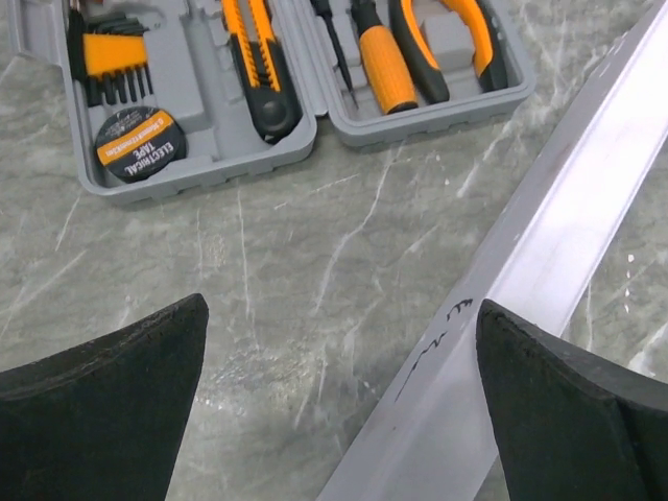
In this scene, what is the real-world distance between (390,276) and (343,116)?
8.8 centimetres

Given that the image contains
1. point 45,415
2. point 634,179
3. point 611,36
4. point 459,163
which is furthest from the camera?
point 611,36

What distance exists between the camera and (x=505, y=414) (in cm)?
11.5

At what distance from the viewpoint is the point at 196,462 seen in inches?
8.30

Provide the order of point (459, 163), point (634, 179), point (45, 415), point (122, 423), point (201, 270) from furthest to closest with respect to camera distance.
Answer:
1. point (459, 163)
2. point (201, 270)
3. point (634, 179)
4. point (122, 423)
5. point (45, 415)

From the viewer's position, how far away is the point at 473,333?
15.0 centimetres

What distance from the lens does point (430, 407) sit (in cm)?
14.3

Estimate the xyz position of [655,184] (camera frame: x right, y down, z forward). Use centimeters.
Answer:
(19.2, -4.0, 25.6)

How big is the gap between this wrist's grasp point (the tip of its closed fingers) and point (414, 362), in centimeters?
6.4

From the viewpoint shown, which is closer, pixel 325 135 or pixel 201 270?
pixel 201 270

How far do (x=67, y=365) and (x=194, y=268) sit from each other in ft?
0.50

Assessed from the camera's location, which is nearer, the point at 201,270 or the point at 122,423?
the point at 122,423

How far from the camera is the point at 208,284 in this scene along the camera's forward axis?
23.7 cm

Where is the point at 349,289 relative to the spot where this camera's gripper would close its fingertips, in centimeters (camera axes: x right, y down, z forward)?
(0.6, 0.2, 8.7)

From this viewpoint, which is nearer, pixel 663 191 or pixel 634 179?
pixel 634 179

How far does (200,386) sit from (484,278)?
14.3 centimetres

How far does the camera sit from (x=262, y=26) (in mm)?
259

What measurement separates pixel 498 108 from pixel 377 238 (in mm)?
101

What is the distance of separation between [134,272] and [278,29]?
158mm

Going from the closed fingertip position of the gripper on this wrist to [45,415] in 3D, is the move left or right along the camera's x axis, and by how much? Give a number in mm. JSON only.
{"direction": "left", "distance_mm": 49}

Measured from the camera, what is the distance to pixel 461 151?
0.26 m

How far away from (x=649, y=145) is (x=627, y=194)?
0.085ft

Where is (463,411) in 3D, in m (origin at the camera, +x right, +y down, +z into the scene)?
(0.042, 0.052, 0.142)

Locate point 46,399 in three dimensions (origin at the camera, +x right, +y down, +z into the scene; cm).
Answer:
(-4.6, 2.4, 7.4)

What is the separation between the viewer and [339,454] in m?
0.21

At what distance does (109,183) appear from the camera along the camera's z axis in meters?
0.24

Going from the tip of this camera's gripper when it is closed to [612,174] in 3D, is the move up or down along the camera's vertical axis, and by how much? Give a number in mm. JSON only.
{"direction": "up", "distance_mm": 48}
